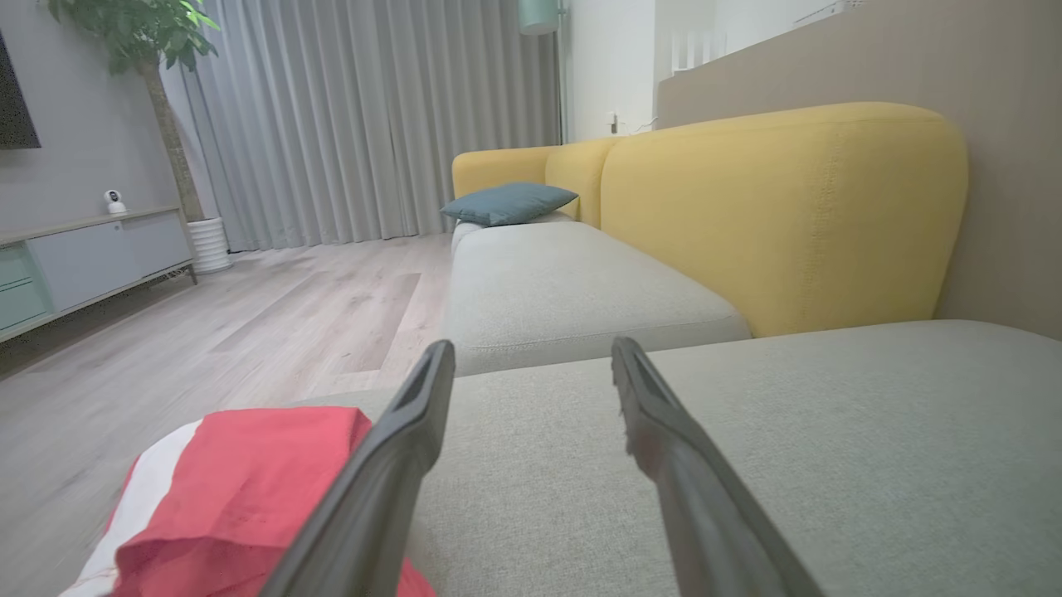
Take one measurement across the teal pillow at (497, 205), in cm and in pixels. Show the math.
Real size ≈ 63.3 cm
Edges: (442, 212), (577, 195)
Apparent size = √((577 - 442)² + (212 - 195)²) = 136 px
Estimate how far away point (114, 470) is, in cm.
90.3
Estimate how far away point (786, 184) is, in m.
0.659
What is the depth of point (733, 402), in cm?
39.4
